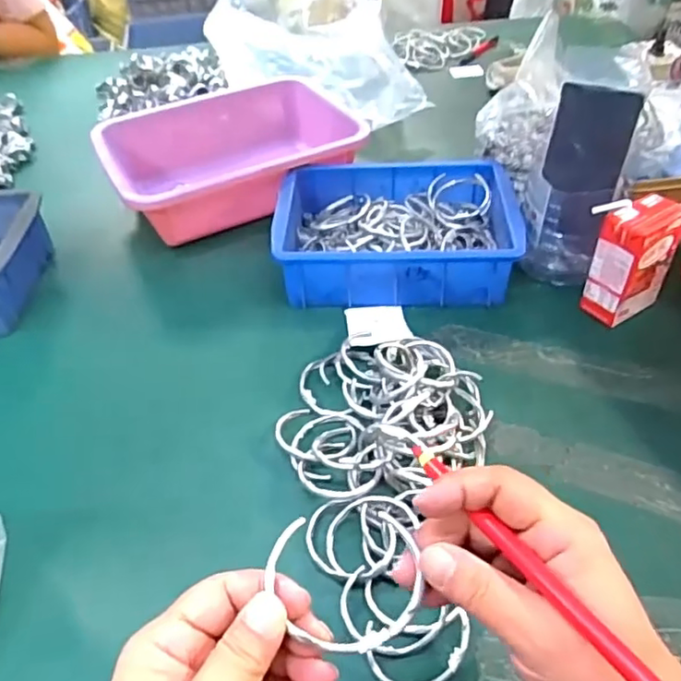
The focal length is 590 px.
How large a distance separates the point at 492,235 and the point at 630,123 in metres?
0.165

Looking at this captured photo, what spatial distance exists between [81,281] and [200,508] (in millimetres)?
339

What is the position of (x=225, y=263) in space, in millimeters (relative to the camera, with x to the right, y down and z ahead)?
(-134, -90, 692)

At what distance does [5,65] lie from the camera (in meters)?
1.118

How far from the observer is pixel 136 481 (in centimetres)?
45.9

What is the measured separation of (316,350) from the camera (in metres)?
0.579

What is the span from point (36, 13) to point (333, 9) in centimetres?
60.8

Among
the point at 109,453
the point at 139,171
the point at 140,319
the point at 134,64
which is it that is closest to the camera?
the point at 109,453

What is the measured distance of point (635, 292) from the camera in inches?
21.76

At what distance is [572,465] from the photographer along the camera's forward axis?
1.518ft

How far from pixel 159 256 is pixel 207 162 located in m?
0.206

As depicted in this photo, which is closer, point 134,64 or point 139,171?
point 139,171

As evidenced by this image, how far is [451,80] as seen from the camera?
1.001 m

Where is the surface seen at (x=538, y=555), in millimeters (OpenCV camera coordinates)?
(81, 87, 242)

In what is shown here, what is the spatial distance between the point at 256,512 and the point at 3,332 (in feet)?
1.107

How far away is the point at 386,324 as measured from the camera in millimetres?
576

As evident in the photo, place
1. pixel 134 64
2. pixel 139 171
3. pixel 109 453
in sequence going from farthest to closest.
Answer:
pixel 134 64, pixel 139 171, pixel 109 453

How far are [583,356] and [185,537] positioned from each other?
37.9 centimetres

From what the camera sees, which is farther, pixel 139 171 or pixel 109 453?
pixel 139 171

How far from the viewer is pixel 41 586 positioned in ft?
1.339

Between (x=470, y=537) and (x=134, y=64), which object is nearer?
(x=470, y=537)

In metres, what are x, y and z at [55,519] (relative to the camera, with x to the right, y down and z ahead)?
(-0.204, 0.128, 0.427)

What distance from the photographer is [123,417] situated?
1.678 feet
